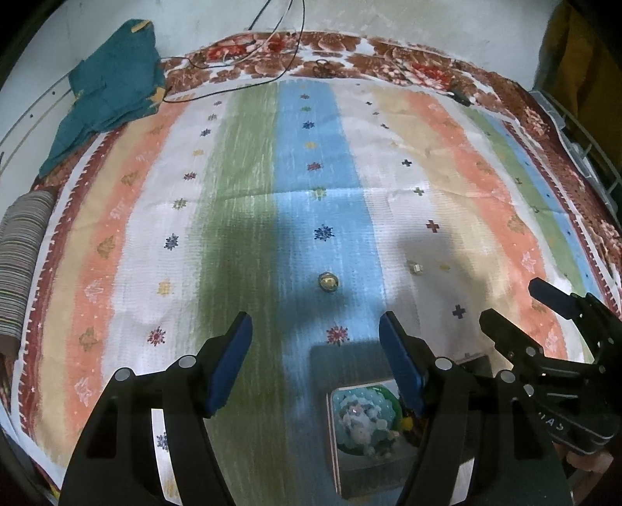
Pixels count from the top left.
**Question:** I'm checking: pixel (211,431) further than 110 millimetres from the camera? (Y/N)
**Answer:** Y

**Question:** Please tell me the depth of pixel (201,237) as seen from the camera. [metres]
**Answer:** Pixel (201,237) sits about 0.259 metres away.

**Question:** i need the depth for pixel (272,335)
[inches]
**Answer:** The depth is 8.4 inches.

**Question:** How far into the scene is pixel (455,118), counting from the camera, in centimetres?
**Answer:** 44.9 centimetres.

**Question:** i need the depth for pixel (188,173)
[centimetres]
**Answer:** Its depth is about 31.0 centimetres.

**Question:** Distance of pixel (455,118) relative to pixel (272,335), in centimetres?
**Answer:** About 61.9 centimetres apart.

